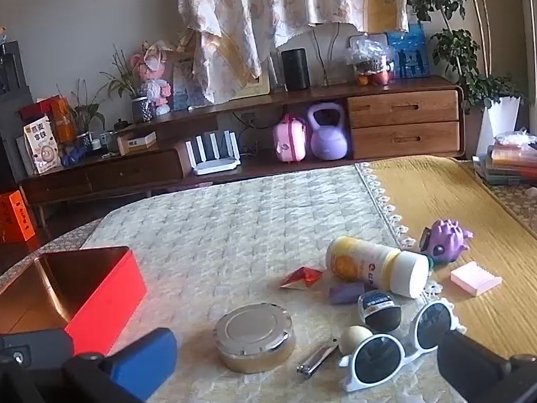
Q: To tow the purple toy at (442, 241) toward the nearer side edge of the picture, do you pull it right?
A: Yes
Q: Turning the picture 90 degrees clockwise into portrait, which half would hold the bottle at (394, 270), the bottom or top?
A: Bottom
